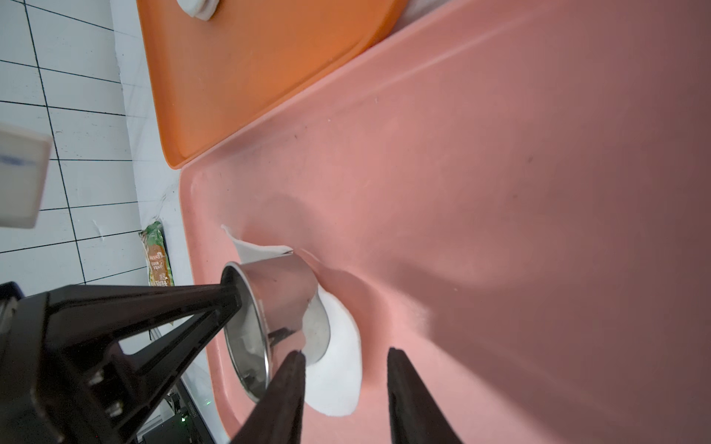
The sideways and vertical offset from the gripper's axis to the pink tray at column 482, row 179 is 45 mm to the right and 62 mm up.
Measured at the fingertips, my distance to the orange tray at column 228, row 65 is 200 mm.
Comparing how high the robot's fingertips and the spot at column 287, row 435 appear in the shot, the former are higher.
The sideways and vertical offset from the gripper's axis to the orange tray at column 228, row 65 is 89 mm to the left and 102 mm up.
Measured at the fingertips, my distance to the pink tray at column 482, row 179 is 79 mm.
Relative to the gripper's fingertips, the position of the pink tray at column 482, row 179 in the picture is higher.
